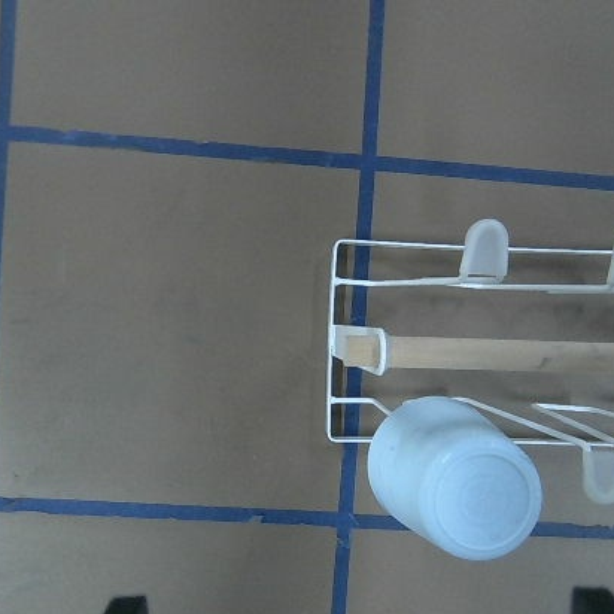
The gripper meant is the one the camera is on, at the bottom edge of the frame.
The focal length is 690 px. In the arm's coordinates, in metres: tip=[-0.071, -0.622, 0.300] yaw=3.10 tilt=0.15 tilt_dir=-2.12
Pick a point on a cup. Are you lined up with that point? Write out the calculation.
Cup: at (447, 476)
Going straight down, the gripper lands at: (292, 453)
Error right in the image ≈ 0.061 m
Error up in the image ≈ 0.007 m, after correcting for the viewing angle (in raw pixels, the point is below the landing spot)
Image right, in the arm's axes = (cos(yaw), sin(yaw)) = (cos(3.10), sin(3.10)) = (-0.999, 0.042)
Image up, in the arm's axes = (-sin(yaw), cos(yaw)) = (-0.042, -0.999)
Move = error right * image right + error up * image up = 0.061 * (-0.999, 0.042) + 0.007 * (-0.042, -0.999) = (-0.061, -0.004) m
New position = tip + move = (-0.071, -0.622) + (-0.061, -0.004) = (-0.132, -0.626) m
Length of the move = sqrt((-0.061)^2 + (-0.004)^2) = 0.061 m
Lined up (within 0.02 m)? 0.061 >= 0.02, so no
